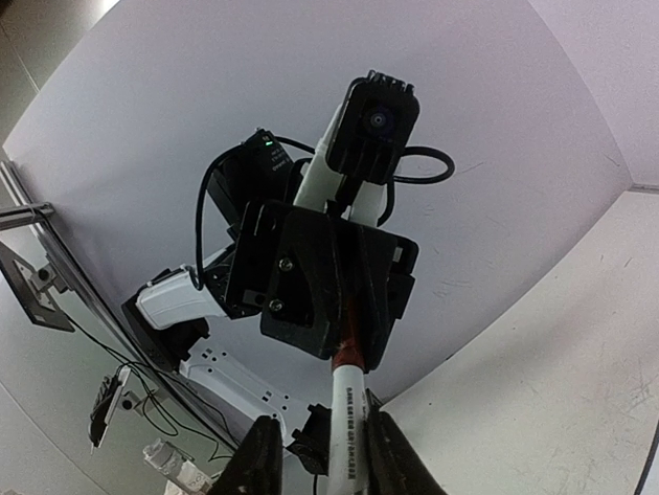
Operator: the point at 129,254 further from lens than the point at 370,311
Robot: yep
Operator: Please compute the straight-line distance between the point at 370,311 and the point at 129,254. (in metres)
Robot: 0.604 m
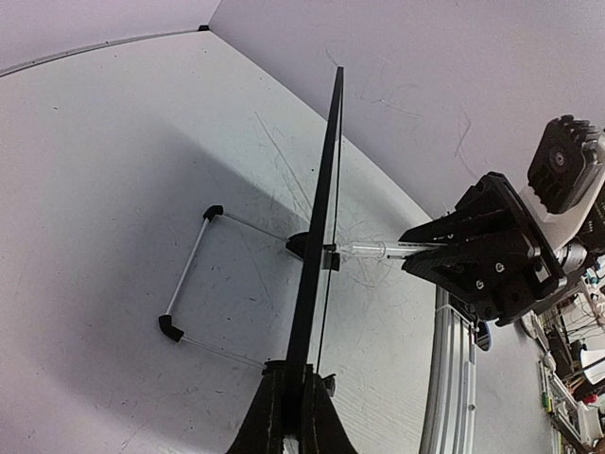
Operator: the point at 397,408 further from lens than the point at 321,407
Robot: yep
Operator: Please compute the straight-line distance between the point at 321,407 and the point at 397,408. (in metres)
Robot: 0.340 m
